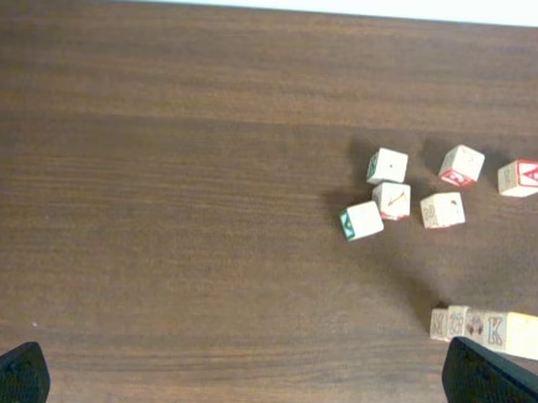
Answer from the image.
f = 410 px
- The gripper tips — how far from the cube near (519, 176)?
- 44.7 centimeters
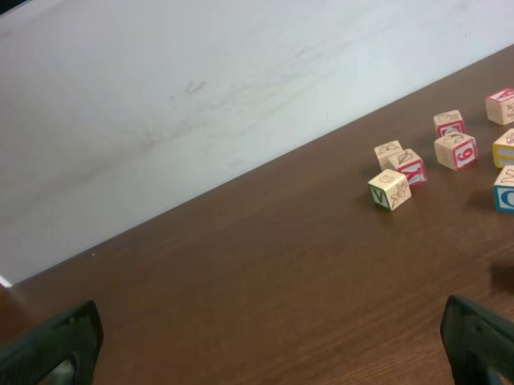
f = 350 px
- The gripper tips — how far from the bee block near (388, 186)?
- 30.2 centimeters
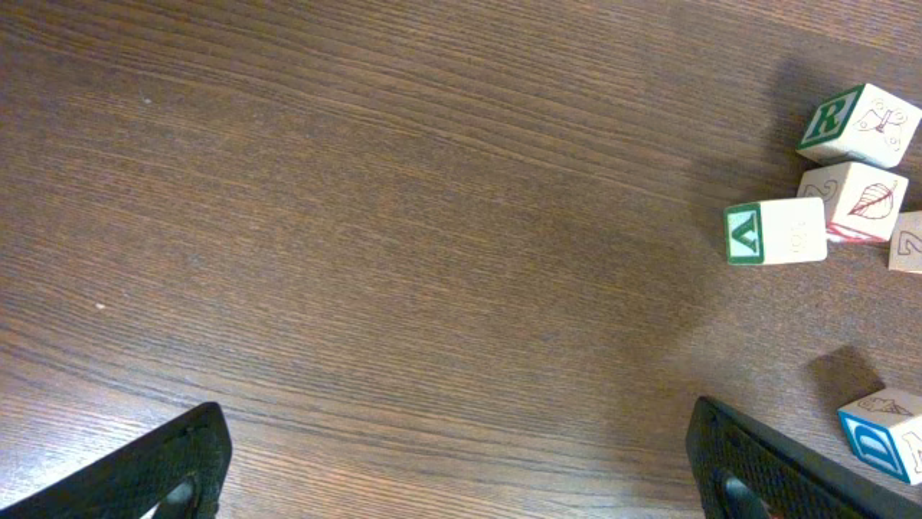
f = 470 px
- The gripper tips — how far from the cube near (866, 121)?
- 25.0 centimeters
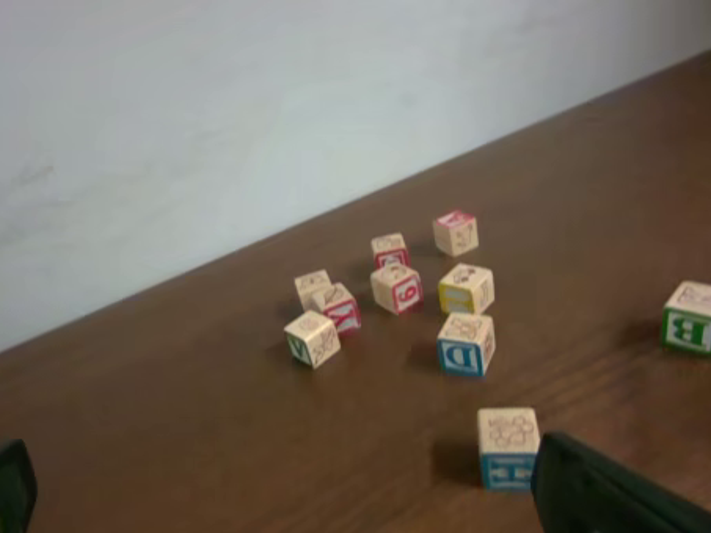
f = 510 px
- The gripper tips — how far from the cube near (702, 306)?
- 33.3 centimeters
